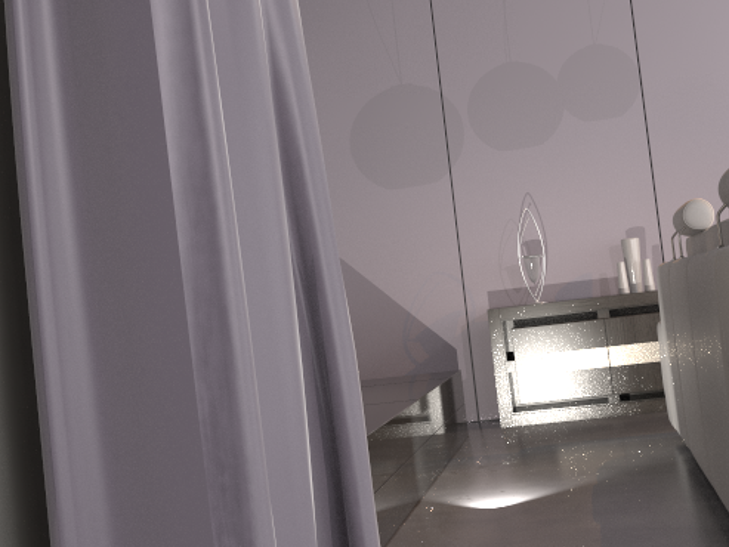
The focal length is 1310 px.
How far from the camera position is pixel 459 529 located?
3.58 meters

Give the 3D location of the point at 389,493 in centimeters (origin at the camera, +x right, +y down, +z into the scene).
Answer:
(7, 60, 364)

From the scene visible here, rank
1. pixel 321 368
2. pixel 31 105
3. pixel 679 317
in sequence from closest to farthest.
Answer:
pixel 31 105
pixel 321 368
pixel 679 317

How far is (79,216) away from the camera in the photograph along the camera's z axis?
88 centimetres

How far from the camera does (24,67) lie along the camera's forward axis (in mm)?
864

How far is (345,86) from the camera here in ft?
22.0

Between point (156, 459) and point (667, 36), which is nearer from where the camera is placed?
point (156, 459)

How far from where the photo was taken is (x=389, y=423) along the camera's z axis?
377cm

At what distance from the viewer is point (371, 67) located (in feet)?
21.9

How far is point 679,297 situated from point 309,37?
11.6ft

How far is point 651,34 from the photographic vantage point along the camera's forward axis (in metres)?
6.44

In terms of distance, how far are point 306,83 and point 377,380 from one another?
4435 millimetres

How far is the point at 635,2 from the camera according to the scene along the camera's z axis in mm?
6455

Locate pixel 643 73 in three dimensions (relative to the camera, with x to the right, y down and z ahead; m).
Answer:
(1.39, -1.00, 6.44)

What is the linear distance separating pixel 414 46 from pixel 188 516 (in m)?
5.93

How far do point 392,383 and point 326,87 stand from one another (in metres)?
1.89

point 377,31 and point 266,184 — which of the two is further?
point 377,31

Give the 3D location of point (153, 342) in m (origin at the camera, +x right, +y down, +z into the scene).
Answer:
(-0.14, 0.04, 0.87)

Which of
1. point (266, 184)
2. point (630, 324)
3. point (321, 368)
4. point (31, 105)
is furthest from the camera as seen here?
point (630, 324)

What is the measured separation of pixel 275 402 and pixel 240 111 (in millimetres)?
231

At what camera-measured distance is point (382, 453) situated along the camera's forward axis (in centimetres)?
359

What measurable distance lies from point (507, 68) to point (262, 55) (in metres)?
5.62

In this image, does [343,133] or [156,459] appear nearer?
[156,459]
